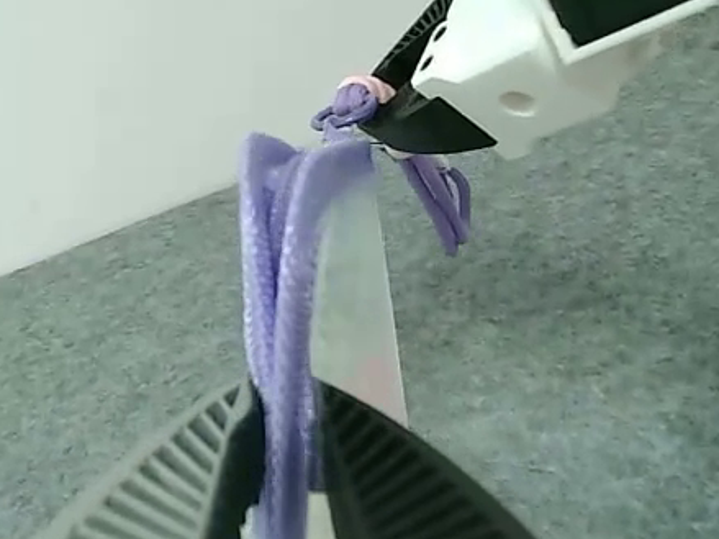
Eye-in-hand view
Is the surface at (310, 466) less than 27 cm away from where the picture was taken?
A. Yes
B. No

A

I'm wondering how far the surface at (310, 466) is from the surface at (53, 40).
A. 24.7 cm
B. 126.3 cm
C. 42.5 cm
D. 73.3 cm

C

If you stretched a string from the surface at (718, 305) straight to the surface at (31, 387), how long would it be?
A. 38.3 cm
B. 10.9 cm
C. 71.6 cm
D. 20.4 cm

A

